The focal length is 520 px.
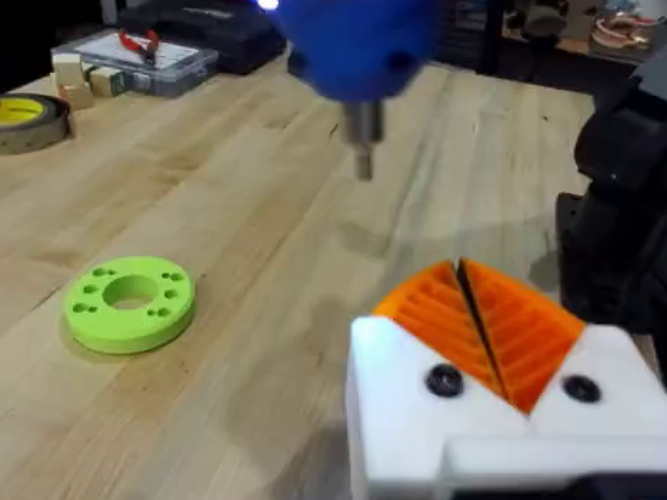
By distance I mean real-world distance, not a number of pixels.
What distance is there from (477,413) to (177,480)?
0.769ft

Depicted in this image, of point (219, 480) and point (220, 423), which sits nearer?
point (219, 480)

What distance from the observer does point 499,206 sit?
0.554 meters

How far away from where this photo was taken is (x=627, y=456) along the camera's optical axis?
8.7 cm

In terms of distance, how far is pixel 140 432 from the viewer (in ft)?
1.007

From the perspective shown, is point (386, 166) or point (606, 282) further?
point (386, 166)

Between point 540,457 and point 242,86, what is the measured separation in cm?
75.0

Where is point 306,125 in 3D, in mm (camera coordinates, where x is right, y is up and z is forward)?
(-35, 163, 679)

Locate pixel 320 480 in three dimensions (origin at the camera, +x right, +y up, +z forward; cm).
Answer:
(-0.7, -13.1, 29.3)

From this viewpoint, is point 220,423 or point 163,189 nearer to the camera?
point 220,423

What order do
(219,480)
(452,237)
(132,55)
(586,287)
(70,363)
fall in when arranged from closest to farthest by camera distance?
(219,480)
(70,363)
(586,287)
(452,237)
(132,55)

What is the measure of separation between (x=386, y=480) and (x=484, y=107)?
769 mm

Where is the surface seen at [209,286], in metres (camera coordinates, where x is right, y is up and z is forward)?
(-0.099, -0.029, 0.415)

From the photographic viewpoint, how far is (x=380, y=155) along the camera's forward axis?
62.5 centimetres

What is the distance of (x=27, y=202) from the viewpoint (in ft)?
1.594

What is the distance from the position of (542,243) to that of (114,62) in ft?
1.939

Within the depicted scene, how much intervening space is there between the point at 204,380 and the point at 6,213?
274 millimetres

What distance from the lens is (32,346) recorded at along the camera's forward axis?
351 millimetres

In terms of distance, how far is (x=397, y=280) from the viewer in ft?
1.449

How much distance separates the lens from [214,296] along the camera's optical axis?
1.328 ft

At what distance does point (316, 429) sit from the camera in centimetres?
31.9

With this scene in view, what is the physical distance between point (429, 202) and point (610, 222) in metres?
0.176

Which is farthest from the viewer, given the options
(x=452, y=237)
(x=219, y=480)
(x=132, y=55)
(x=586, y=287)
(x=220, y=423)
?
(x=132, y=55)
